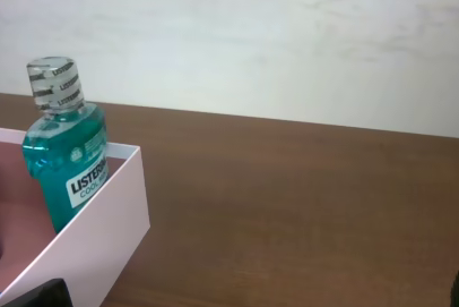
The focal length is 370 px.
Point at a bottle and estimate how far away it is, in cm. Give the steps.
Position in the image: (66, 137)
Endpoints: (22, 145), (105, 142)
Span in pixels = sqrt((105 - 22)^2 + (145 - 142)^2) = 83 px
True span ≈ 5.8 cm
Distance from the camera = focal length * true span / span in pixels = 370 * 5.8 / 83 = 25.9 cm
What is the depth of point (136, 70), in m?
0.621
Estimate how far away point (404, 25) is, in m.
0.526
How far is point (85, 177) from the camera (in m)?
0.278
